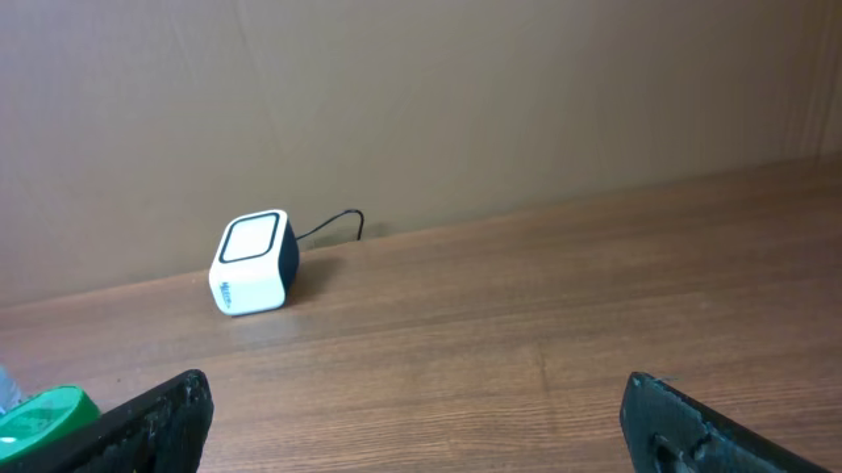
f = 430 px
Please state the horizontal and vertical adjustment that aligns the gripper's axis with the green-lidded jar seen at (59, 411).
0.246 m to the left, then 0.160 m down.
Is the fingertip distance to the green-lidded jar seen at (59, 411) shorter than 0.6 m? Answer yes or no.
Yes.
